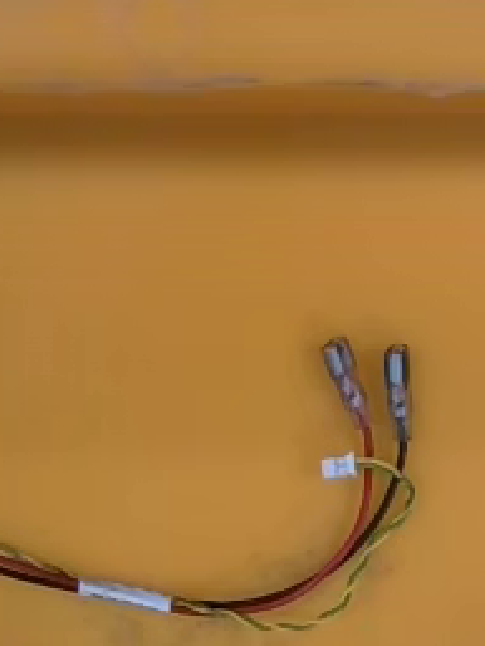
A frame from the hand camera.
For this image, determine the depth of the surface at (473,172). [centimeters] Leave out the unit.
22.7
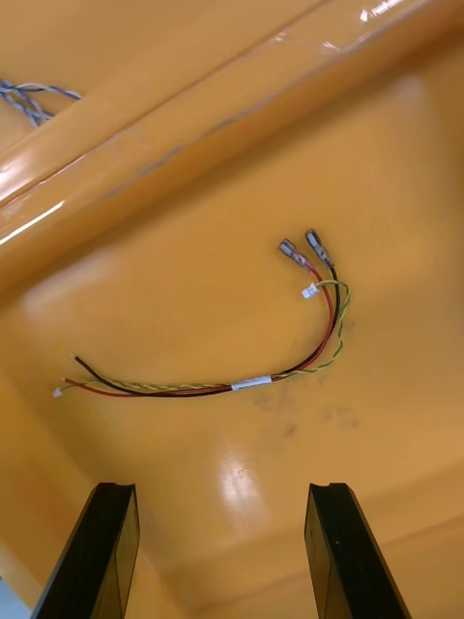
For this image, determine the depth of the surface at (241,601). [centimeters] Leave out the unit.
27.4
